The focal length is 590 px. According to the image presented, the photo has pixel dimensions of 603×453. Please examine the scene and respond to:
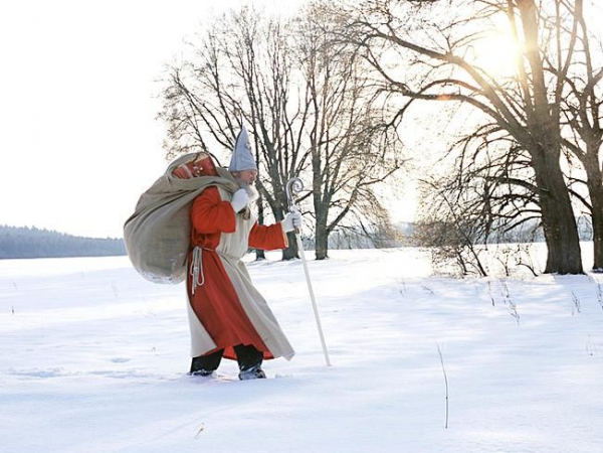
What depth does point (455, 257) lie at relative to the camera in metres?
13.2

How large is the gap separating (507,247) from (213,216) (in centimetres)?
1077

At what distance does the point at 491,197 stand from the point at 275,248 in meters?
9.80

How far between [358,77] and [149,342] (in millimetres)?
8760

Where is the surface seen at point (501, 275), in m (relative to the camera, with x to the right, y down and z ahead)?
(4.63, 1.12, 13.60)

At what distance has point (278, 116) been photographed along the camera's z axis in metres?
27.9

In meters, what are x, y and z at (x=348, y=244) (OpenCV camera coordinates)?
(2.21, 0.83, 27.88)

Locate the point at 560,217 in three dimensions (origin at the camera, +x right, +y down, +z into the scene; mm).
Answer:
(5458, -180, 12430)

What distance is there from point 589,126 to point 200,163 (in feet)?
38.0

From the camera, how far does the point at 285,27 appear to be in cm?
2512

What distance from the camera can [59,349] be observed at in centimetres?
557

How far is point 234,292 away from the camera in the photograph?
4066 millimetres

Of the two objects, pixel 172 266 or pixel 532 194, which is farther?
pixel 532 194

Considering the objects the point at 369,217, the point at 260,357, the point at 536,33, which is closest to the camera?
the point at 260,357

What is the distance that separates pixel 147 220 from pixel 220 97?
971 inches

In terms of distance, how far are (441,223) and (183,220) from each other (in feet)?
32.5

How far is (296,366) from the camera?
14.2 feet

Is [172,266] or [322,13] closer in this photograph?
[172,266]

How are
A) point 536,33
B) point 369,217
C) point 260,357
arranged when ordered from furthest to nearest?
point 369,217 → point 536,33 → point 260,357

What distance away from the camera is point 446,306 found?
26.6ft

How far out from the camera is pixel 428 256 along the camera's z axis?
14031mm

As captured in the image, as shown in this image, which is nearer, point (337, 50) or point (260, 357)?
point (260, 357)

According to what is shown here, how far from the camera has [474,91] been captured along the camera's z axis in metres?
12.7
